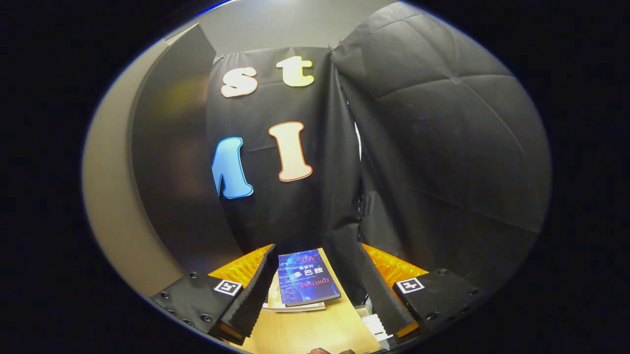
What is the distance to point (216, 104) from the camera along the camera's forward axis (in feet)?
1.85

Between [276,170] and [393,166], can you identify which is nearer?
[393,166]

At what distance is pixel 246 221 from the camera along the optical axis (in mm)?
697

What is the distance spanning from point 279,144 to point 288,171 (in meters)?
0.15

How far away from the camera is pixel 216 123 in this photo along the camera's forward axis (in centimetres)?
58.2

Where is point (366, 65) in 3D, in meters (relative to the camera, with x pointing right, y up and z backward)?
(0.209, 0.537, -0.452)

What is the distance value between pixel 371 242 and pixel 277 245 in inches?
19.78

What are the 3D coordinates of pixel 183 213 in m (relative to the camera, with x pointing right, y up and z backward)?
(-0.293, -0.083, -0.250)

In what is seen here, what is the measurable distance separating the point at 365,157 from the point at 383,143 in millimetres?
179

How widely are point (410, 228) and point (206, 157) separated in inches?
29.95

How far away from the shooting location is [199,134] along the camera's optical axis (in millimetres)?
354

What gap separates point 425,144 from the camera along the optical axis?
35.5cm

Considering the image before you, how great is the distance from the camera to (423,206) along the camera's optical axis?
417 millimetres

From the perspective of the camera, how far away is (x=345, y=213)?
31.90 inches

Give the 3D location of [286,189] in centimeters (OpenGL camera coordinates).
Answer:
(-14.4, -4.8, -76.5)

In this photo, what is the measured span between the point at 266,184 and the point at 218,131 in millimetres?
376

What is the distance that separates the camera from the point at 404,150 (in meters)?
0.45

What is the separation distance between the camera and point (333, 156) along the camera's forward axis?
78.8 centimetres

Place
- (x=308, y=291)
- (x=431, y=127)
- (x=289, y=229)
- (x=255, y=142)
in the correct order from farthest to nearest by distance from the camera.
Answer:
(x=289, y=229) → (x=255, y=142) → (x=308, y=291) → (x=431, y=127)

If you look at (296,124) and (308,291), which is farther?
(296,124)

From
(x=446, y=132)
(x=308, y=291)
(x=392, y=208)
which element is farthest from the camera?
(x=392, y=208)

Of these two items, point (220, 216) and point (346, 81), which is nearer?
point (220, 216)

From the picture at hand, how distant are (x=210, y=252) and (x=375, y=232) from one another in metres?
0.71
